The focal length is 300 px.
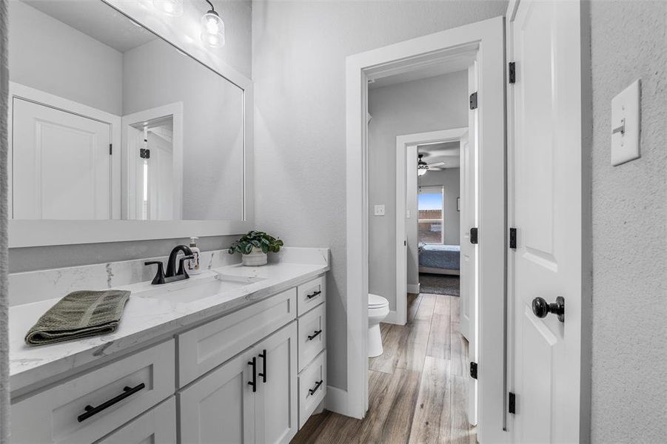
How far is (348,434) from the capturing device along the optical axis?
5.12 feet

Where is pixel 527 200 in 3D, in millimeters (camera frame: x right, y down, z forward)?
(715, -80, 1104)

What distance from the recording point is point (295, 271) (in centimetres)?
155

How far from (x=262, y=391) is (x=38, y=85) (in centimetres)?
138

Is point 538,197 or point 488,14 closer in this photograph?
point 538,197

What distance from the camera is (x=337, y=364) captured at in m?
1.75

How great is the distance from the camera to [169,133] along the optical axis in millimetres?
1508

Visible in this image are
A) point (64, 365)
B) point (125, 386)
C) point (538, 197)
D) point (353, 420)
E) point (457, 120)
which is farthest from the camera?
point (457, 120)

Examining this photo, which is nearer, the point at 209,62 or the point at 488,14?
the point at 488,14

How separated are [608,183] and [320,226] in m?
1.40

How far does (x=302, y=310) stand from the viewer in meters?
1.49

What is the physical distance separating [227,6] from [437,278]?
5.18 metres

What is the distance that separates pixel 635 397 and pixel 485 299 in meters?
1.01

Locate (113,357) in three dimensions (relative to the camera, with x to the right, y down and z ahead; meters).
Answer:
(-0.51, 0.32, 0.70)

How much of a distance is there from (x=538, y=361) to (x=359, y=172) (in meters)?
1.14

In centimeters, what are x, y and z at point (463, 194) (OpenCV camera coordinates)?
(119, -25, 276)

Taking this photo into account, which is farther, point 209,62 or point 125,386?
point 209,62

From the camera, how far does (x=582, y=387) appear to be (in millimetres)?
615

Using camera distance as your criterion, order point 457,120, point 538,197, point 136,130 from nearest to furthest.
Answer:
point 538,197 → point 136,130 → point 457,120

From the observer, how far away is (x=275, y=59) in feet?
6.42

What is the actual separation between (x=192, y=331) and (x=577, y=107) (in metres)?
1.14

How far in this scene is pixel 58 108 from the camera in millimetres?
1095

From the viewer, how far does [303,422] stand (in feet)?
4.83
